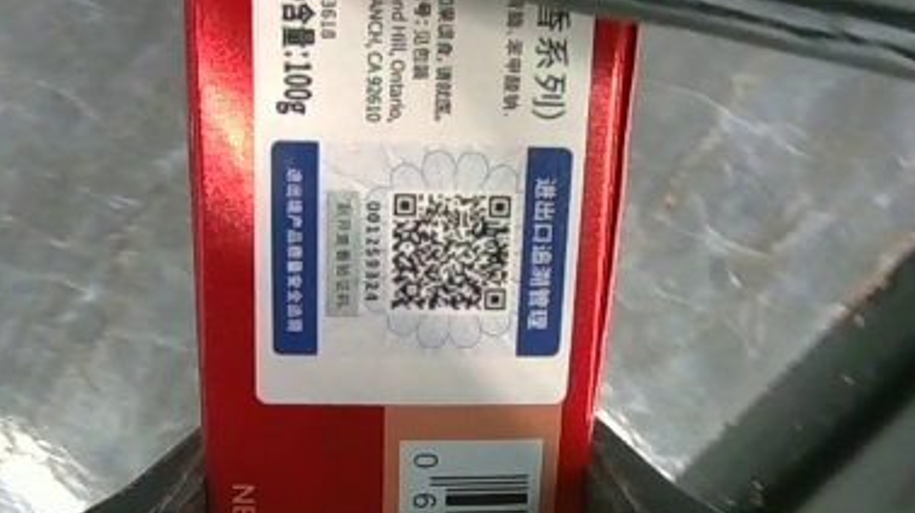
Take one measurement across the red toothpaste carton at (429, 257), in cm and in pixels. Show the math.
Actual size ≈ 4.6 cm
Endpoints: (199, 266), (610, 250)
Size in pixels = √((610 − 199)² + (266 − 250)²) = 411 px
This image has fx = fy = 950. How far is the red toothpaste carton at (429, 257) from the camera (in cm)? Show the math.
Distance = focal length × actual size / size in pixels = 950 × 4.6 / 411 = 10.6 cm
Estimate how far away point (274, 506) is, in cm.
11.3
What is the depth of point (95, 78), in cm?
24.6
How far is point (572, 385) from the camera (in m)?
0.111
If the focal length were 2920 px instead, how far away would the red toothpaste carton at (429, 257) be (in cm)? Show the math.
Distance = focal length × actual size / size in pixels = 2920 × 4.6 / 411 = 32.7 cm
